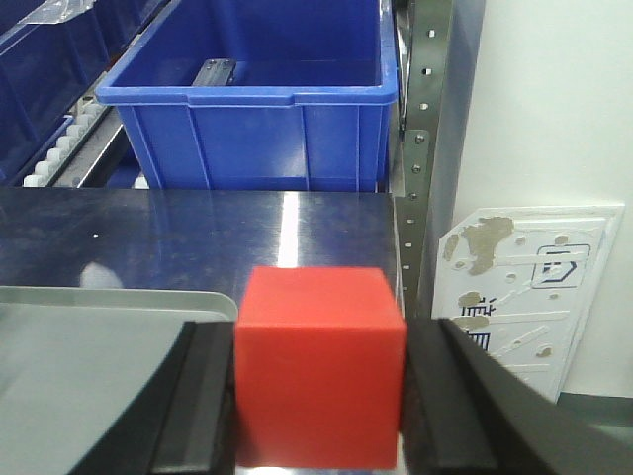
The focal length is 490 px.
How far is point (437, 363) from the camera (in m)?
0.100
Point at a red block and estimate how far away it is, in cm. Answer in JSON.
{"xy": [321, 331], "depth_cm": 9.1}
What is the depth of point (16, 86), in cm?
73.3
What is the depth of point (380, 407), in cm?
9.9
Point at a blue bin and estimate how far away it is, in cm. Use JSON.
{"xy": [300, 123], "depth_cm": 57.9}
